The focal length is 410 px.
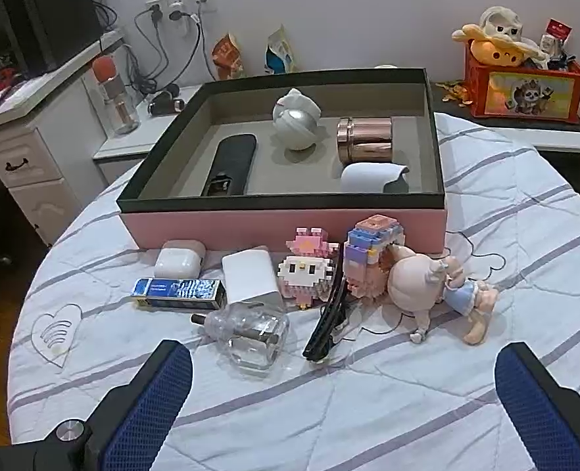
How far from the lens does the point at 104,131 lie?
3.982 ft

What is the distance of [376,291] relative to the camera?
0.28m

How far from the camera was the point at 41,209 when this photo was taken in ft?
3.77

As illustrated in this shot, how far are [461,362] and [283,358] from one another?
121 millimetres

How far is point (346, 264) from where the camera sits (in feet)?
0.89

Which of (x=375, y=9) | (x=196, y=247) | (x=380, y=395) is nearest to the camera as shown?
(x=380, y=395)

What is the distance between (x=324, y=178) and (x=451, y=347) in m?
0.21

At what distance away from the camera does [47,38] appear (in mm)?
948

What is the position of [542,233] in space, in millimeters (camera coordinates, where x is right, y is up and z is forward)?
(213, 2, 296)

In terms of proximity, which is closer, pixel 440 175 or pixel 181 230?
pixel 440 175

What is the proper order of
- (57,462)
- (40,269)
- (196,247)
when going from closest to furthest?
(57,462)
(196,247)
(40,269)

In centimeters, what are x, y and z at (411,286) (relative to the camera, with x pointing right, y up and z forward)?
(7.9, -3.3, 25.5)

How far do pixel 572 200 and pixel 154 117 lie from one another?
121.6 centimetres

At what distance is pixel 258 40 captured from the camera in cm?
120.8

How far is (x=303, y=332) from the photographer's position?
285 millimetres

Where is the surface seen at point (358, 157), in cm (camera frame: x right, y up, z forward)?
(6.1, 7.1, 36.0)

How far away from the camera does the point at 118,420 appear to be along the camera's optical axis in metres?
0.08

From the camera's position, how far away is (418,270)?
0.841 ft

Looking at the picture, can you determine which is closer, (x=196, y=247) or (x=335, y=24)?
(x=196, y=247)

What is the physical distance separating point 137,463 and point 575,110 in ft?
4.01

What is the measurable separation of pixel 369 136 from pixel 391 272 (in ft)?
0.49

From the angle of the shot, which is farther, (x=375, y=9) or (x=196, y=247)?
(x=375, y=9)

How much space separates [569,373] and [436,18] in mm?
1142
